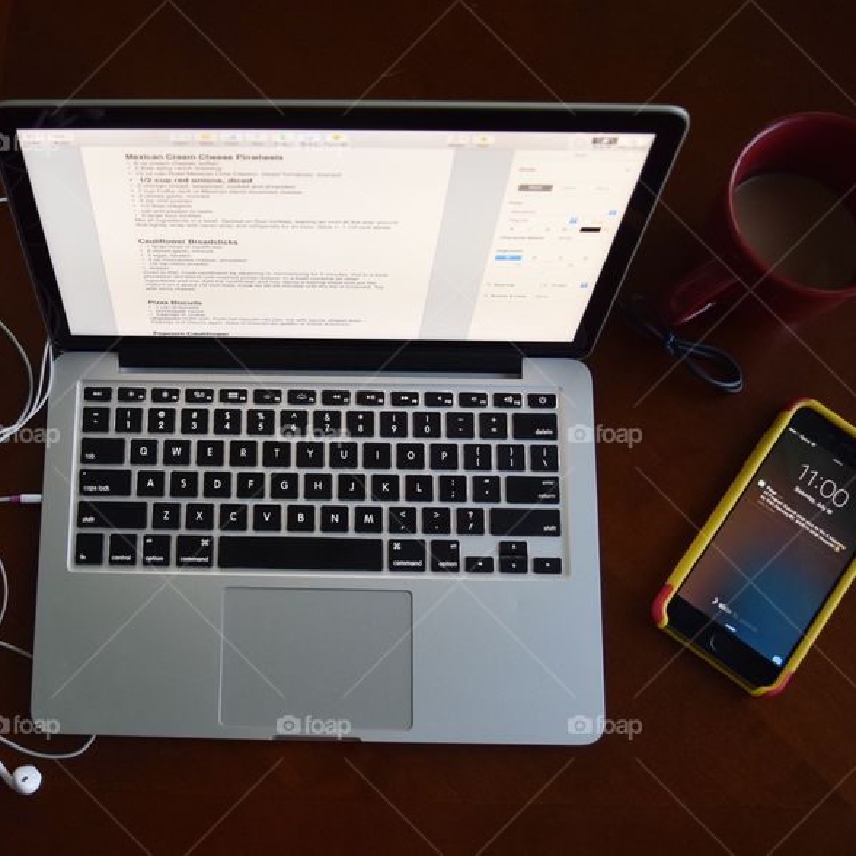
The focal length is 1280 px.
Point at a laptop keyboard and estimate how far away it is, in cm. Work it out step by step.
Position in the image: (316, 479)
Edges: (80, 475), (561, 488)
Apparent size = √((561 − 80)² + (488 − 475)²) = 481 px
True size ≈ 24.8 cm
Depth = focal length × true size / apparent size = 1280 × 24.8 / 481 = 66.0 cm
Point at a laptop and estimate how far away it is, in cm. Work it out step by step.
Position in the image: (326, 409)
Edges: (291, 735), (361, 107)
Apparent size = √((361 − 291)² + (735 − 107)²) = 632 px
True size ≈ 32.1 cm
Depth = focal length × true size / apparent size = 1280 × 32.1 / 632 = 65.0 cm
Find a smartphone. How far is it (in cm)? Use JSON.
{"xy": [782, 548], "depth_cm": 65.9}
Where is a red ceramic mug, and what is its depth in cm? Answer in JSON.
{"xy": [805, 220], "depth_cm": 66.9}
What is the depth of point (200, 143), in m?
0.55
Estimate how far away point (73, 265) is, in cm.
62.0
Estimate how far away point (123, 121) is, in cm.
53.9
